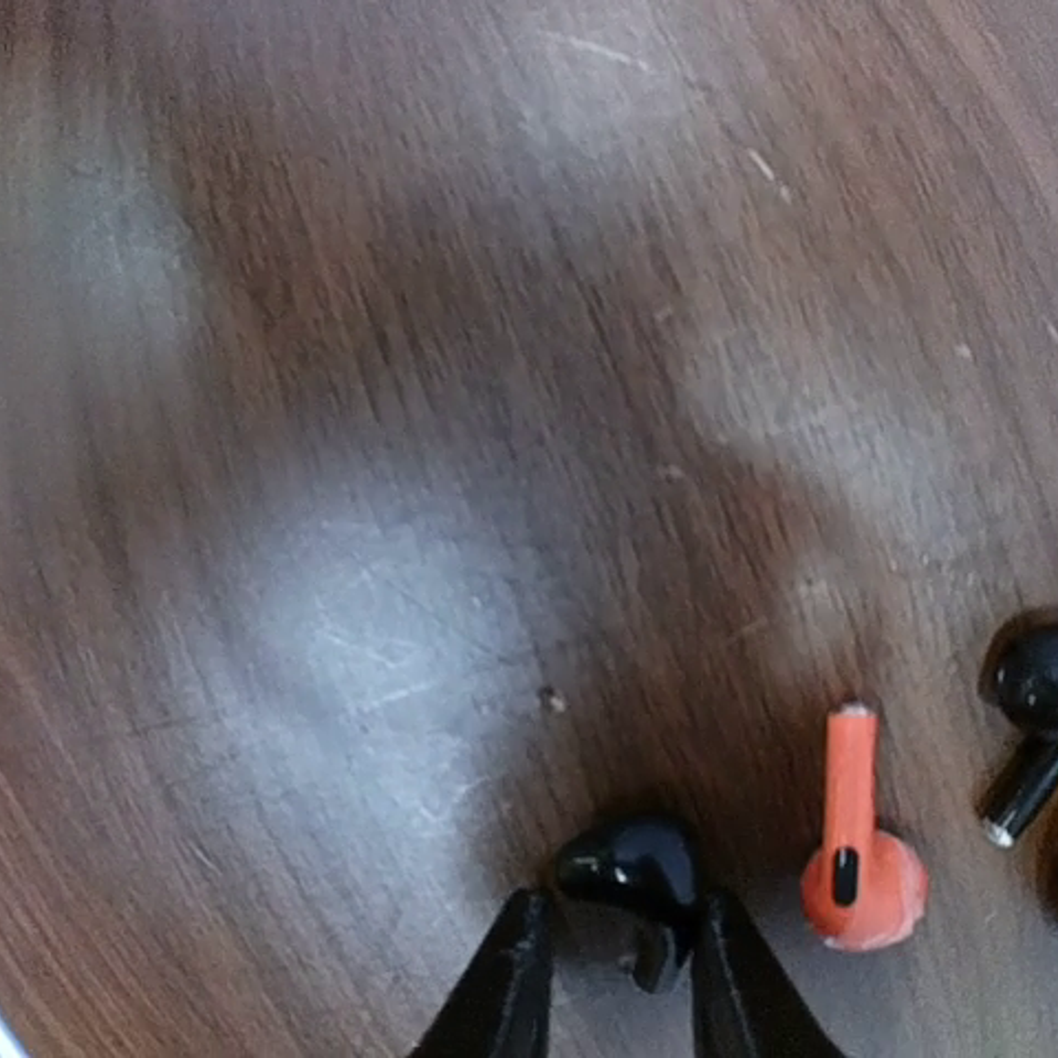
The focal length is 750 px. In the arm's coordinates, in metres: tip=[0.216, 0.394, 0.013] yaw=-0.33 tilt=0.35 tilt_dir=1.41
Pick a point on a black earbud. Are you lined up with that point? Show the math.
Black earbud: at (633, 865)
Spot straight below the gripper: (620, 924)
Gap right in the picture ≈ 0.002 m
Gap up in the picture ≈ 0.015 m
Picture right, in the arm's axes = (cos(yaw), sin(yaw)) = (cos(-0.33), sin(-0.33)) = (0.946, -0.324)
Picture up, in the arm's axes = (-sin(yaw), cos(yaw)) = (0.324, 0.946)
Move = gap right · picture right + gap up · picture up = 0.002 · (0.946, -0.324) + 0.015 · (0.324, 0.946) = (0.007, 0.014) m
Target = tip + move = (0.216, 0.394) + (0.007, 0.014) = (0.223, 0.408) m
Distance to move = √(0.007² + 0.014²) = 0.016 m
Lined up (within 0.02 m)? 0.016 < 0.02, so yes
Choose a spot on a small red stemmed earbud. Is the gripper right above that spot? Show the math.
Small red stemmed earbud: at (865, 882)
Spot straight below the gripper: (620, 924)
Gap right in the picture ≈ 0.031 m
Gap up in the picture ≈ 0.012 m
Picture right, in the arm's axes = (cos(yaw), sin(yaw)) = (cos(-0.33), sin(-0.33)) = (0.946, -0.324)
Picture up, in the arm's axes = (-sin(yaw), cos(yaw)) = (0.324, 0.946)
Move = gap right · picture right + gap up · picture up = 0.031 · (0.946, -0.324) + 0.012 · (0.324, 0.946) = (0.033, 0.001) m
Target = tip + move = (0.216, 0.394) + (0.033, 0.001) = (0.249, 0.395) m
Distance to move = √(0.033² + 0.001²) = 0.033 m
Lined up (within 0.02 m)? 0.033 ≥ 0.02, so no
